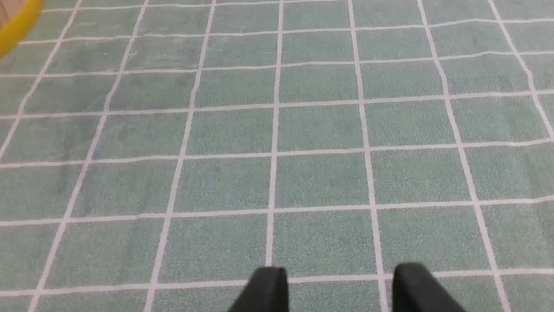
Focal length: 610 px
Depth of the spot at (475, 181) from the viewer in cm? 30.2
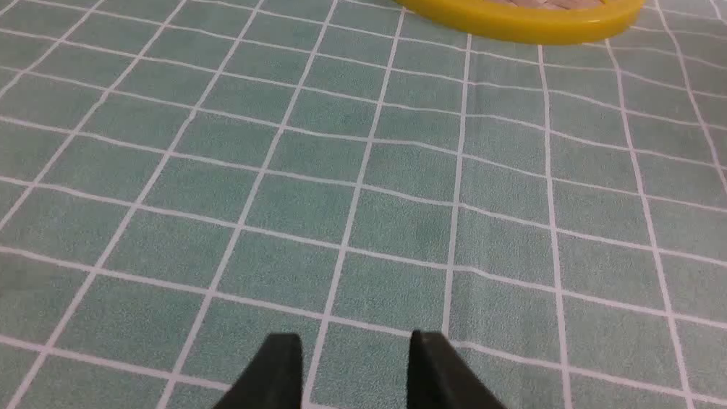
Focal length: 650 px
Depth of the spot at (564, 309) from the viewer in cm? 29.3
